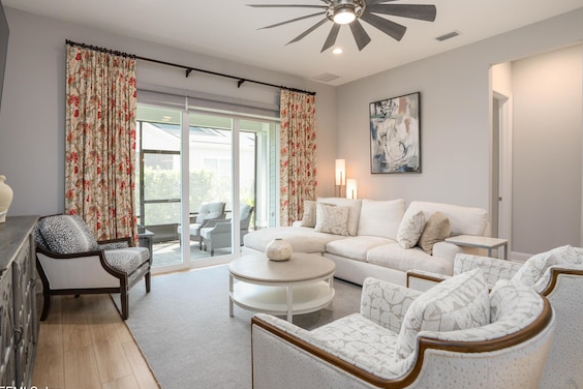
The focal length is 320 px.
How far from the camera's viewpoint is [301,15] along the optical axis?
11.0ft

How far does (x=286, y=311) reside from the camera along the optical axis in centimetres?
239

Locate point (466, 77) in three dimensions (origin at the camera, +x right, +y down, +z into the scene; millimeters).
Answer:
(2206, -1485, 4137)

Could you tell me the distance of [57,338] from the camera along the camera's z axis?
2.30 m

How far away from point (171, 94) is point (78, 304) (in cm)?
260

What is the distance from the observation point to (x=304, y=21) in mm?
3460

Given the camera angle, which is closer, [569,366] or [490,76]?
[569,366]

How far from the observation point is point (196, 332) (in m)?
2.45

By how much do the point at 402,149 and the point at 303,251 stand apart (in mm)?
2197

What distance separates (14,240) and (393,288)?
1775 mm

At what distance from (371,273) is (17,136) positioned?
3861 mm

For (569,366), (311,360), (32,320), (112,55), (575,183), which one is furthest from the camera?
(575,183)

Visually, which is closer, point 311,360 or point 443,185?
point 311,360

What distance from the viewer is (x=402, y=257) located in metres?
3.19

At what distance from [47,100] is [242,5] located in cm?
225

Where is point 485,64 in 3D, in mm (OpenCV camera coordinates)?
(2337, -1572, 3969)

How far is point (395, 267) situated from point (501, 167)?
8.65ft

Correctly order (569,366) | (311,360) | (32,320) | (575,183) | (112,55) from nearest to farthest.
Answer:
(311,360)
(569,366)
(32,320)
(112,55)
(575,183)

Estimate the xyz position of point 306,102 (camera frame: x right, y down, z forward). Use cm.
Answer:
(24, -151, 530)

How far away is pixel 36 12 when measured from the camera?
10.3 feet

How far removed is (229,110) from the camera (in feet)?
14.9

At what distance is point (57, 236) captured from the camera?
2.68m

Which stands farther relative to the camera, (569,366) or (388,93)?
(388,93)
